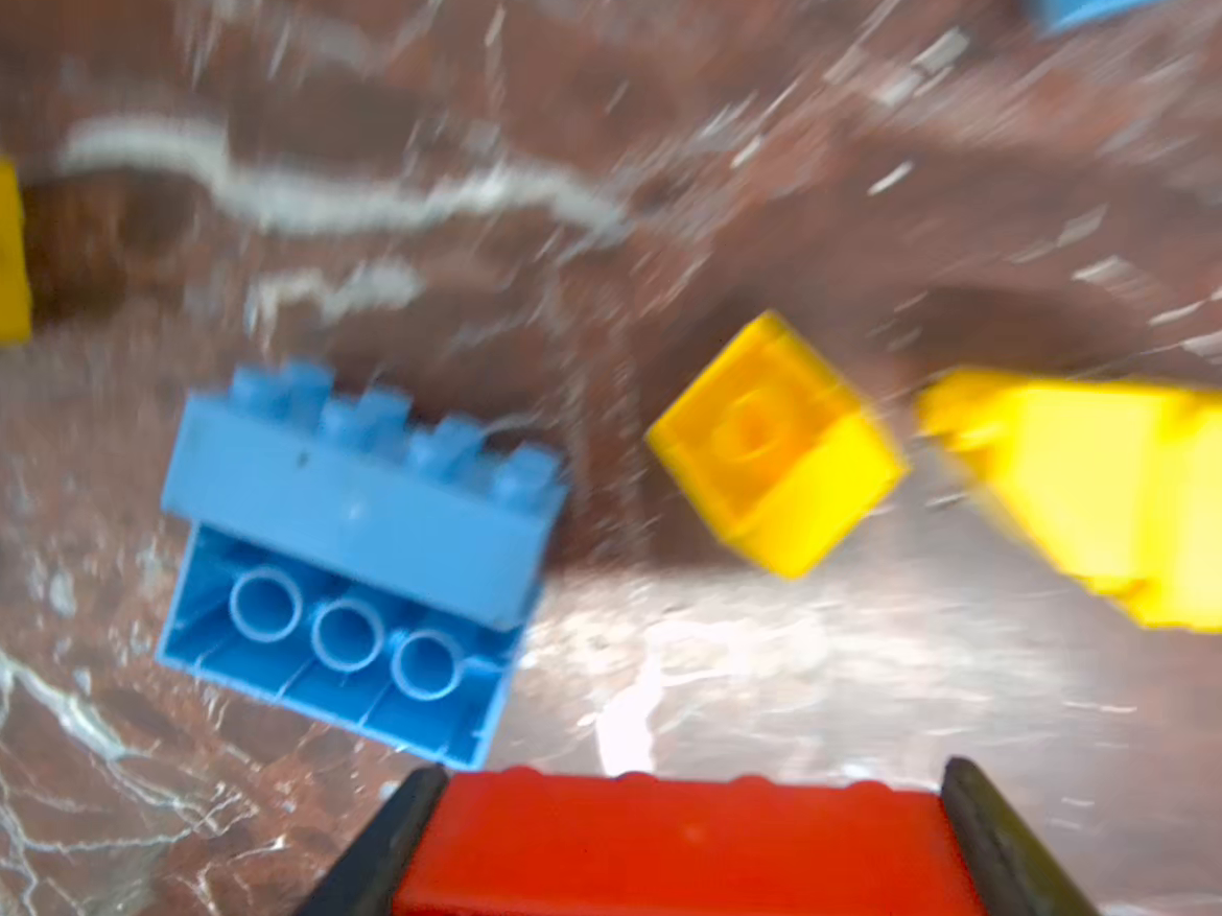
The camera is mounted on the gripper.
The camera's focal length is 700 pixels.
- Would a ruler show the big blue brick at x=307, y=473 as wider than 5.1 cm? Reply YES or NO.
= NO.
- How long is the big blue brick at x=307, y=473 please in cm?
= 6.5
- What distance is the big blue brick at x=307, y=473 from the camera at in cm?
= 12.1
